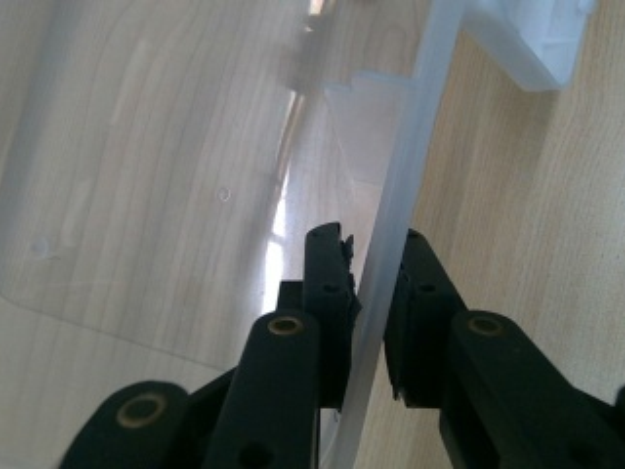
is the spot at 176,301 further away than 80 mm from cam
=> Yes
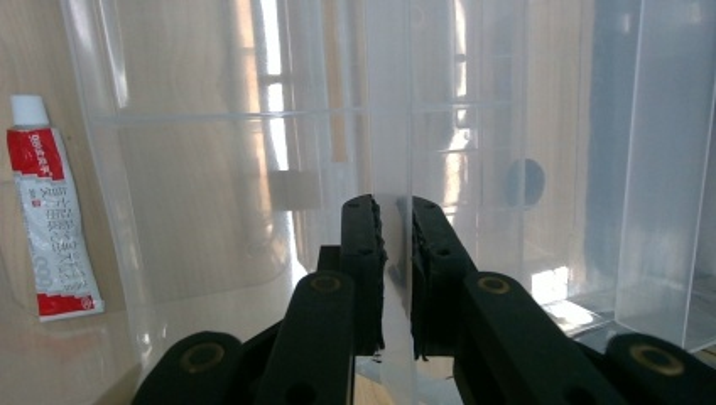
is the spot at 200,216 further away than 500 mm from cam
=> No
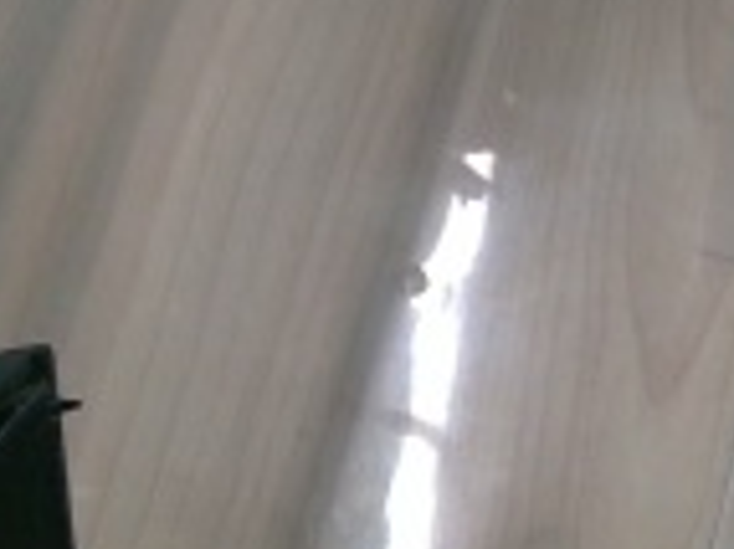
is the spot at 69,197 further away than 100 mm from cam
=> Yes
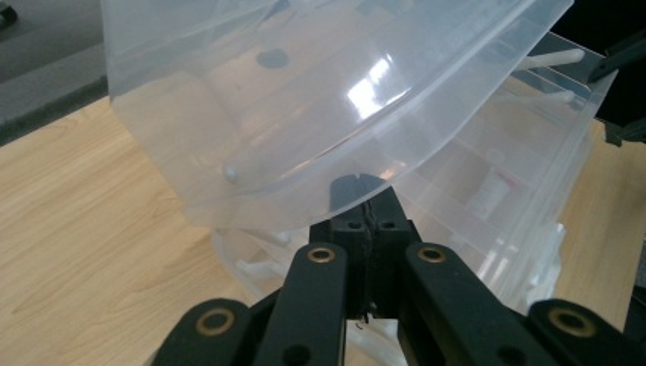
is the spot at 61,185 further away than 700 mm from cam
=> No
